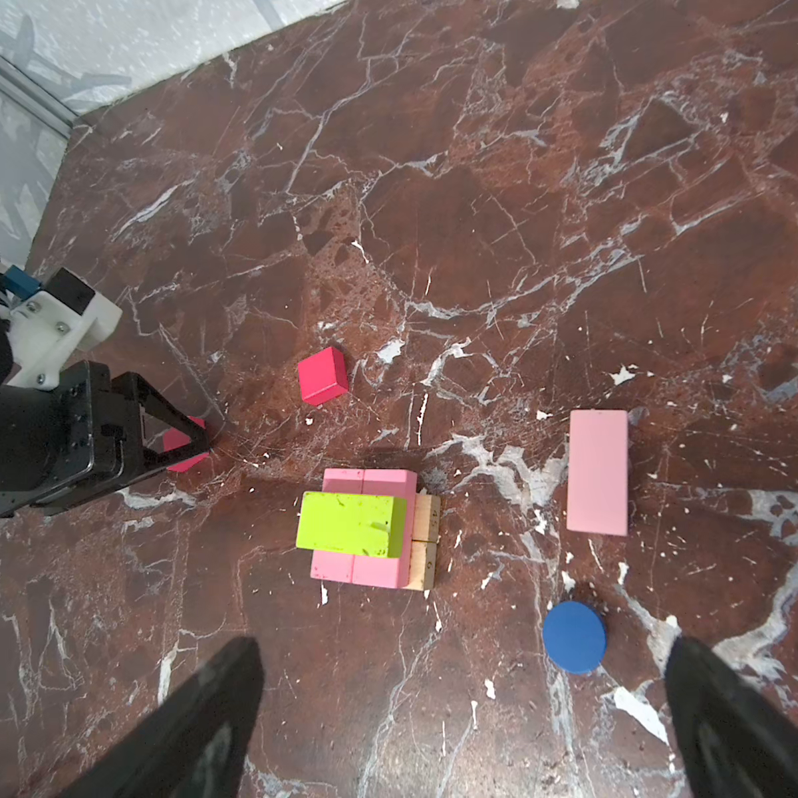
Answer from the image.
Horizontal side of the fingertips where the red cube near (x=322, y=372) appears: left
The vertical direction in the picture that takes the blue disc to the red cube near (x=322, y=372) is up.
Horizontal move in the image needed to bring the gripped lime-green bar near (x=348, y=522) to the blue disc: right.
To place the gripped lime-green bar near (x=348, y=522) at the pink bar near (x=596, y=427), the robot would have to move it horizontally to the right in the image.
